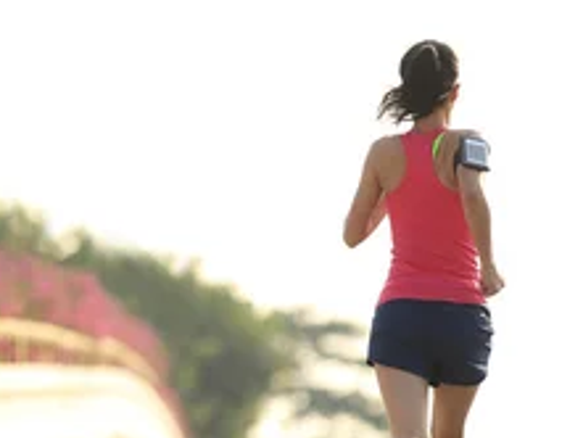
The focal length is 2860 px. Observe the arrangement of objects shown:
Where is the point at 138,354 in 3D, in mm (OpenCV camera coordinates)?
(-2508, 2232, 46894)

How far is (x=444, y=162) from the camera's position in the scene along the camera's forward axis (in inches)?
417

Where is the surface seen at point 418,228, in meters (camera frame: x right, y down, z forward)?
(0.47, 0.03, 10.64)

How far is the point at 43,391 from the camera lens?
26106 millimetres

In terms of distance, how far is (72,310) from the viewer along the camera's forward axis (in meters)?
38.1

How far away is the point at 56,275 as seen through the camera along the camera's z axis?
39533 mm

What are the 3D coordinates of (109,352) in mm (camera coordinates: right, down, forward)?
(-2527, 1854, 39685)

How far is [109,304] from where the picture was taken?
45326 mm

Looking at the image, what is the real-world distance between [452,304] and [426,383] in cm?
35

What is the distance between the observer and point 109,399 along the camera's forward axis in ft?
114

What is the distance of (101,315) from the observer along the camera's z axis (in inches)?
1639

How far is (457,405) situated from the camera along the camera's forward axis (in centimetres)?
1100

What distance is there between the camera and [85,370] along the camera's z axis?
32.0 metres
